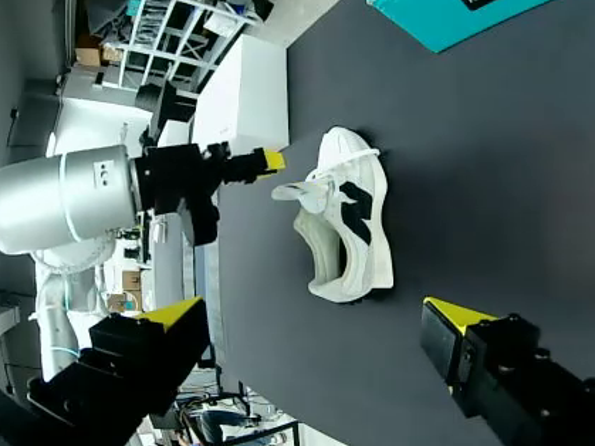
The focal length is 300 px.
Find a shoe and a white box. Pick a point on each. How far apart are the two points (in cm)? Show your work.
Shoe: pixel (340, 196), depth ~ 44.1 cm
White box: pixel (242, 107), depth ~ 63.3 cm
Difference in the image plane ~ 28.2 cm
Depth difference = 63.3 - 44.1 = 19.2 cm
Total distance = sqrt(difference in the image plane**2 + depth difference**2) = sqrt(28.2**2 + 19.2**2) = 34.1 cm
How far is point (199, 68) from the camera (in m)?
4.391
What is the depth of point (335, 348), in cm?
51.3
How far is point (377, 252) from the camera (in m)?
0.447
